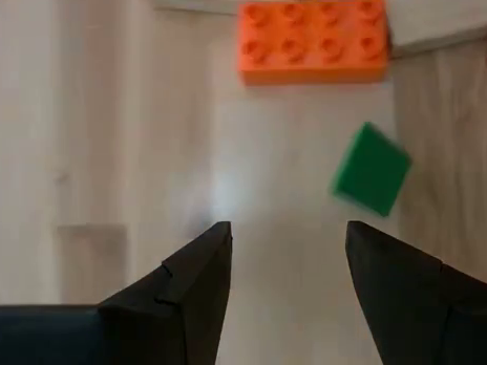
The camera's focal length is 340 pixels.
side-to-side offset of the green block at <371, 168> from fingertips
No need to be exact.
Roughly 0.04 meters right.
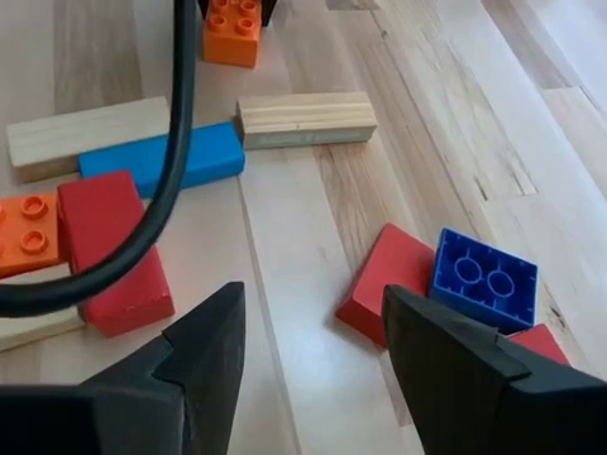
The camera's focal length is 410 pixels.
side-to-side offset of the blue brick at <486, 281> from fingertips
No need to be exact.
Roughly 0.08 meters right.
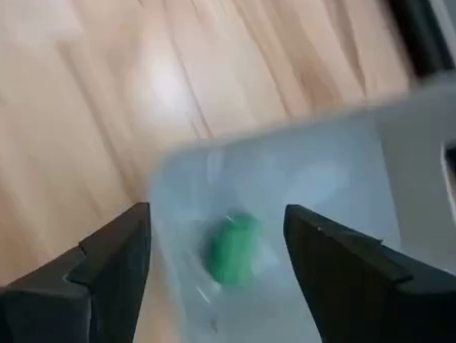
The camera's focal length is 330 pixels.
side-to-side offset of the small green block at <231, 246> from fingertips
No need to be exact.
Roughly 0.02 meters right.
